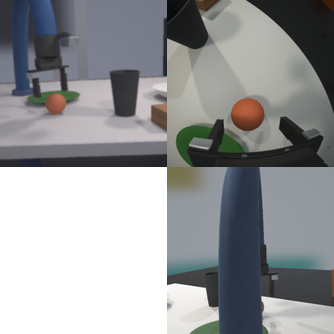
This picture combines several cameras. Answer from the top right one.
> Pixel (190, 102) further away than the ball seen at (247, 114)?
Yes.
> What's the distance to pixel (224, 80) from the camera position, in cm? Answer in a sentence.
Pixel (224, 80) is at a depth of 17.4 centimetres.
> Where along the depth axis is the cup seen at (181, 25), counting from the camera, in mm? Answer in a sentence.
From the lens, the cup seen at (181, 25) is about 73 millimetres away.
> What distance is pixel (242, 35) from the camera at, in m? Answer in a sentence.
Pixel (242, 35) is at a depth of 0.177 metres.
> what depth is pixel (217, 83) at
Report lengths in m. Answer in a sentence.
From the lens, pixel (217, 83) is about 0.173 metres away.
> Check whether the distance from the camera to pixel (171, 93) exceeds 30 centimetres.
No.
